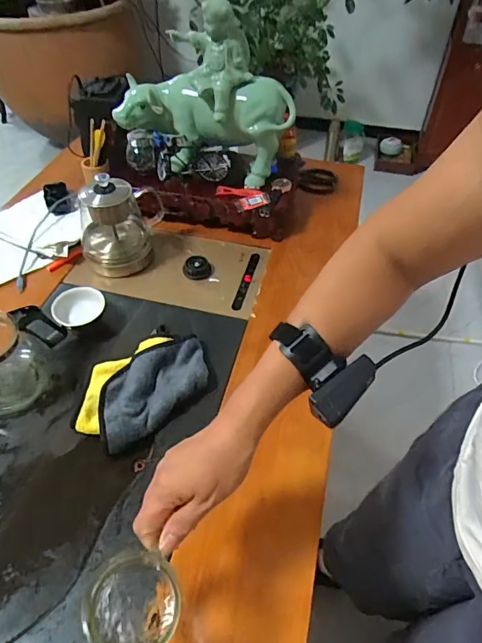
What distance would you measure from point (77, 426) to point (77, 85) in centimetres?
70.0

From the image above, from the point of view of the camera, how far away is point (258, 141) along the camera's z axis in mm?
827

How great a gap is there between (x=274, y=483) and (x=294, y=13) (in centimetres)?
229.0

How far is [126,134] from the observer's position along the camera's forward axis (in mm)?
876

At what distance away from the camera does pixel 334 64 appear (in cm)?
221.4

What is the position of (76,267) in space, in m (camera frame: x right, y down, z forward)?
(-0.311, -0.103, 0.829)

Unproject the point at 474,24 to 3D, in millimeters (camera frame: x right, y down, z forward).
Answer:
(1136, -1446, 2090)

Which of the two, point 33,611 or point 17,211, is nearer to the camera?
point 33,611

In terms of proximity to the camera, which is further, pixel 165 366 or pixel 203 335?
pixel 203 335

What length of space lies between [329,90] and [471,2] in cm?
77.2

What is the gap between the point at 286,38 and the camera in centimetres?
216.1

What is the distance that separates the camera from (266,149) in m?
0.844

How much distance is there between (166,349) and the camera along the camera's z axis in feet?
2.206

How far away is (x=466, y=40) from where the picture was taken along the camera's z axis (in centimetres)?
213.6

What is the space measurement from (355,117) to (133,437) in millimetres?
2520

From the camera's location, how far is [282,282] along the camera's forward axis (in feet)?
2.725

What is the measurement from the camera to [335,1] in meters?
1.993

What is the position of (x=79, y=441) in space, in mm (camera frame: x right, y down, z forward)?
(-221, 163, 606)

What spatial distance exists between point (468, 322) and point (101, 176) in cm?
135.5

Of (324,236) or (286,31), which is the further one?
(286,31)

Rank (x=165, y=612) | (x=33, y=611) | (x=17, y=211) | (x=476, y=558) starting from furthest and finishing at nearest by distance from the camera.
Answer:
(x=17, y=211), (x=33, y=611), (x=165, y=612), (x=476, y=558)

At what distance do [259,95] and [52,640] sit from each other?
2.765 ft

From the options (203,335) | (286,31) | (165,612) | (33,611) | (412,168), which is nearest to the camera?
(165,612)
